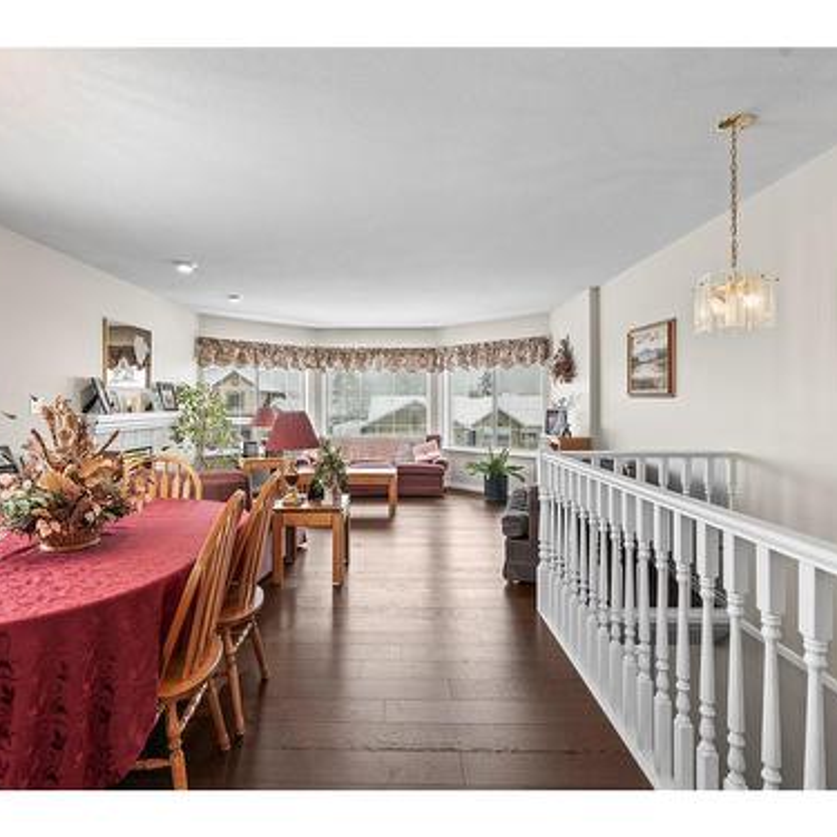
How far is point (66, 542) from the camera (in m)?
2.007
